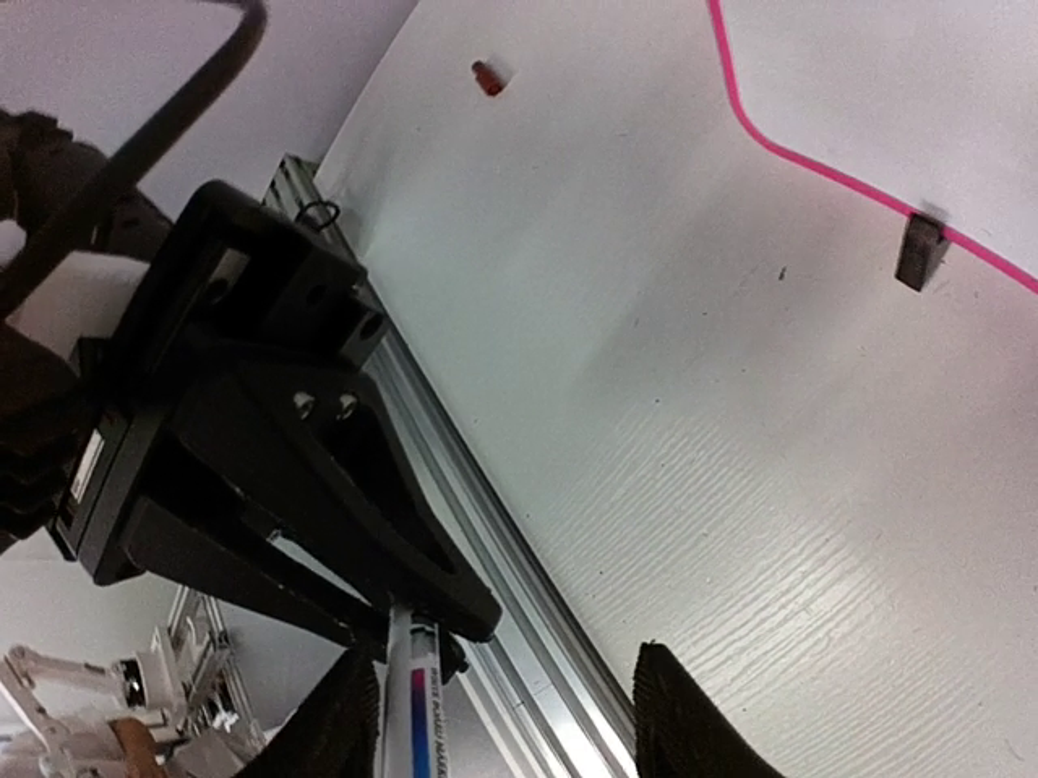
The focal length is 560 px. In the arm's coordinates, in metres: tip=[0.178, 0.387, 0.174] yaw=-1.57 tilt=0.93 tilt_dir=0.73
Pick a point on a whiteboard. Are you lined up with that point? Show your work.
Whiteboard: at (758, 449)
Where the gripper would land if it went straight down: (775, 554)
Error right in the image ≈ -0.007 m
Error up in the image ≈ 0.048 m
Image right, in the arm's axes = (cos(yaw), sin(yaw)) = (cos(-1.57), sin(-1.57)) = (0.001, -1.000)
Image up, in the arm's axes = (-sin(yaw), cos(yaw)) = (1.000, 0.001)
Move = error right × image right + error up × image up = -0.007 × (0.001, -1.000) + 0.048 × (1.000, 0.001) = (0.048, 0.007) m
Goal = tip + move = (0.178, 0.387) + (0.048, 0.007) = (0.226, 0.394) m
Length of the move = √(0.048² + 0.007²) = 0.049 m
Lined up (within 0.02 m)? 0.049 ≥ 0.02, so no
